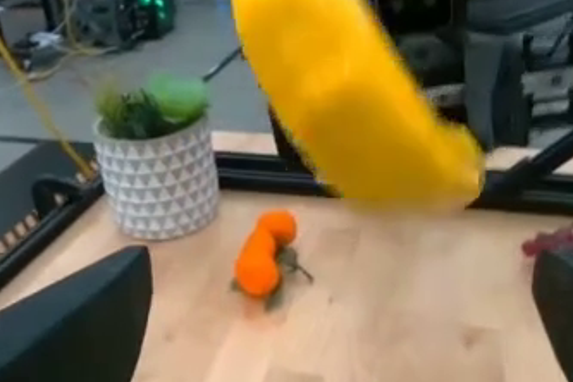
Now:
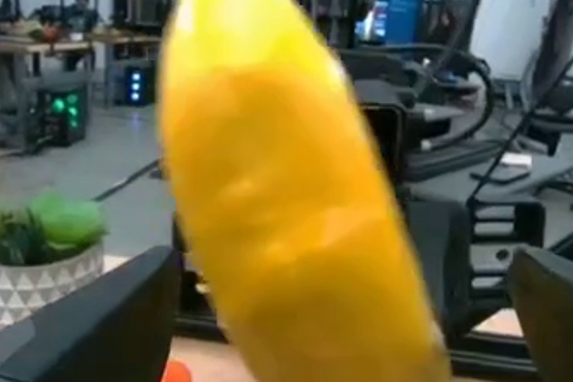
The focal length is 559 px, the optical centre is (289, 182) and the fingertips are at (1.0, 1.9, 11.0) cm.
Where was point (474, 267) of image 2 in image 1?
[532, 96]
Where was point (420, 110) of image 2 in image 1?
out of view
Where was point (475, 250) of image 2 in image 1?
[529, 81]
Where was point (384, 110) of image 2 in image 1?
out of view
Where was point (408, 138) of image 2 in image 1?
out of view
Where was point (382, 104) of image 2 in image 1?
out of view
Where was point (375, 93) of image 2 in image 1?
out of view
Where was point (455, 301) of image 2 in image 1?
[510, 128]
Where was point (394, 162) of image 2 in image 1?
[450, 15]
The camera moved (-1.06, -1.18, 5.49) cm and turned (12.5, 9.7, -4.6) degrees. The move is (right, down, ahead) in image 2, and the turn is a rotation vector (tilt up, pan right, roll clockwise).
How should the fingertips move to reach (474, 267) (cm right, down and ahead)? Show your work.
In image 1: (532, 96)
Lens distortion: small
With the camera's turn undone = (532, 96) rotated by (-12.5, -9.7, 4.6) degrees = (426, 235)
Shift in x = 426 − 474 = -48 px
Pixels from centre = 426 − 289 = 137 px
Depth = (focal length × move right − pixels from centre × move ahead) / shift = (559 × (-1.06) − 137 × 5.49) / (-48) = (-592.54 − 752.13) / (-48) = -1344.67 / (-48) = 28.0 cm
Right of the camera = (x − centre x) × depth / focal length = (474 − 289) × 28.0 / 559 = 9.3 cm
Down from the camera = (y − centre y) × depth / focal length = (267 − 182) × 28.0 / 559 = 4.3 cm
Offset = (right, down, depth) − fingertips = (9.3, 4.3, 28.0) − (1.0, 1.9, 11.0) = (8.3, 2.4, 17.0) cm
Would closing now pinch that exact spot? no
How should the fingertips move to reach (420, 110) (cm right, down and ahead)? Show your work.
In image 1: out of view, so can't triangulate
Depth ≈ 27.7 cm
Right of the camera = (x − centre x) × depth / focal length = (420 − 289) × 27.7 / 559 = 6.5 cm
Down from the camera = (y − centre y) × depth / focal length = (110 − 182) × 27.7 / 559 = -3.6 cm
Offset = (right, down, depth) − fingertips = (6.5, -3.6, 27.7) − (1.0, 1.9, 11.0) = (5.5, -5.5, 16.7) cm
Would closing now pinch that exact spot? no
